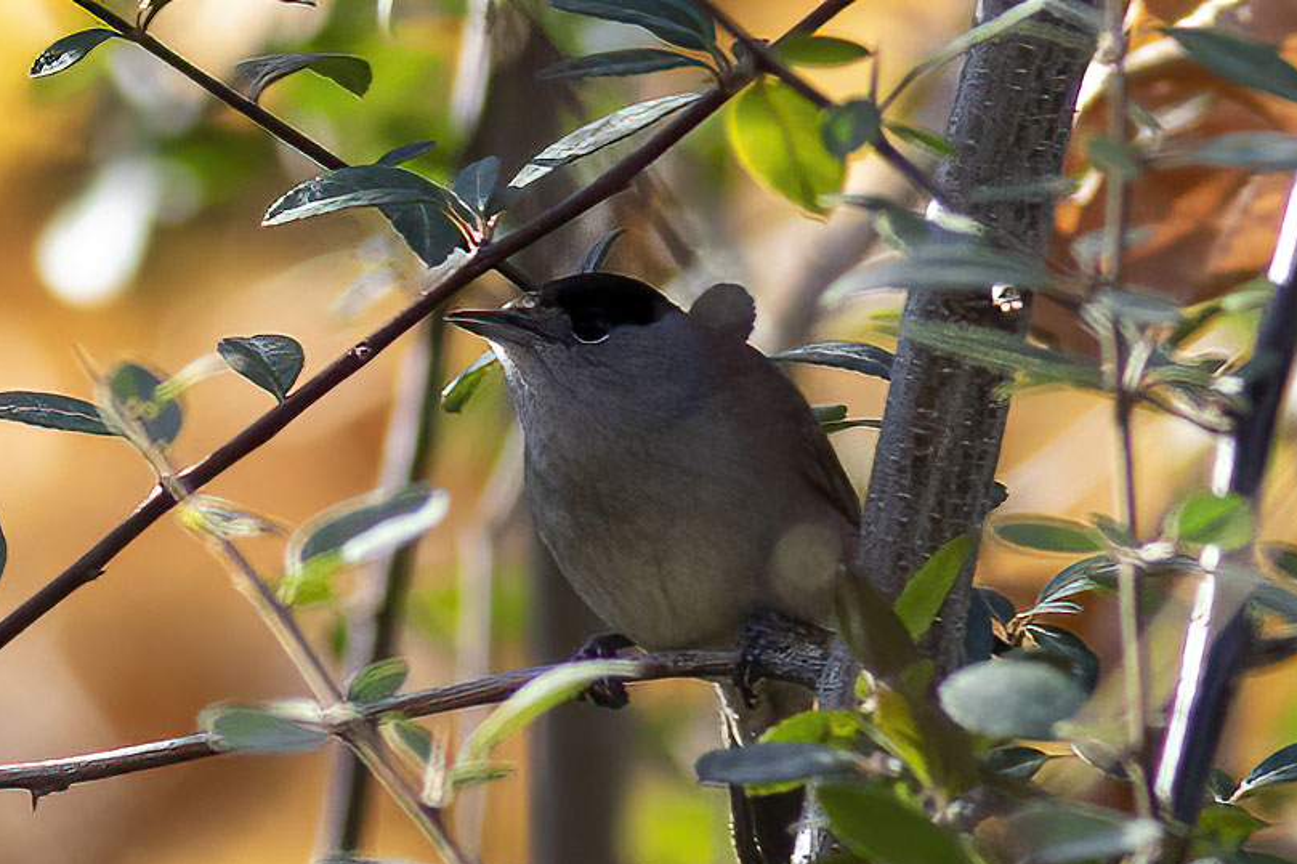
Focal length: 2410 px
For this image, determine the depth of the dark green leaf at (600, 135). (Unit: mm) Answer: 292 millimeters, roughly.
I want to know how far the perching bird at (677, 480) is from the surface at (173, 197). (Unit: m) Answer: Around 0.135 meters, point to point.
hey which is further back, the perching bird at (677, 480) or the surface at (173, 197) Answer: The surface at (173, 197) is the more distant one.
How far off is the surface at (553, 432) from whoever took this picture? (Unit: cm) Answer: The surface at (553, 432) sits about 43.6 centimeters away.
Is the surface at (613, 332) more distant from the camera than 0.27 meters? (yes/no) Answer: Yes.
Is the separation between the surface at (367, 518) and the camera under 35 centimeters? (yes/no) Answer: Yes.
